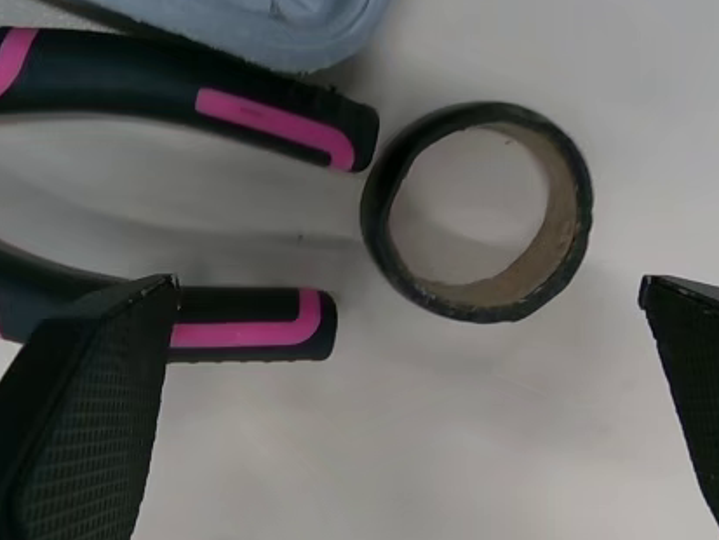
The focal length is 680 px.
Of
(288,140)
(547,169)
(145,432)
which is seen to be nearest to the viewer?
(145,432)

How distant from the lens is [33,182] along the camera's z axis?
0.387 ft

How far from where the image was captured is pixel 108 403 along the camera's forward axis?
0.244 feet

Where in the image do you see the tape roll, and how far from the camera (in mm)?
[477,211], 135 mm

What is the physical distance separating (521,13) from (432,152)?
0.031 meters

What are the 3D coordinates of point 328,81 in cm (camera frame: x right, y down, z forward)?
(-0.6, -3.4, 12.2)

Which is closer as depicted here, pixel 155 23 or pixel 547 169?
pixel 155 23

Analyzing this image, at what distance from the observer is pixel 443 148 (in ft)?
0.424

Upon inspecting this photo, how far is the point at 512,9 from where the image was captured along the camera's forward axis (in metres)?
0.126

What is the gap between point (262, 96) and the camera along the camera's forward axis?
0.109m

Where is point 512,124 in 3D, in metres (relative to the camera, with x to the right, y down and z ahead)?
(0.029, -0.027, 0.128)

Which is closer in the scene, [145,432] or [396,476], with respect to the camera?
[145,432]

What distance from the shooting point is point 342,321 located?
13.4 centimetres

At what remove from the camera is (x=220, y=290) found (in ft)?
0.399

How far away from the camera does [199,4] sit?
4.22 inches

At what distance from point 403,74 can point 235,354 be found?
59mm

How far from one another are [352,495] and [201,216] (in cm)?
6.4

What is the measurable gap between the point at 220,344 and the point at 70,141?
0.144 feet
